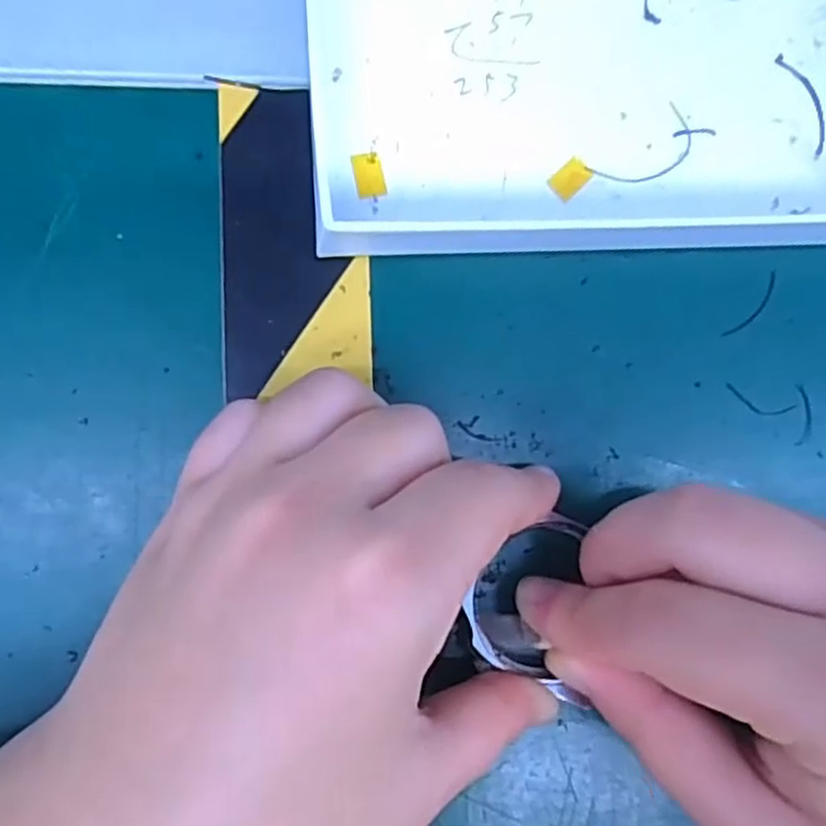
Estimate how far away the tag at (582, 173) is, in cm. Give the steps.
Edge pixels: (559, 199), (689, 126)
True size ≈ 4.1 cm
Apparent size = √((689 − 559)² + (199 − 126)²) = 149 px
Focal length ≈ 720 px
Depth = focal length × true size / apparent size = 720 × 4.1 / 149 = 19.8 cm
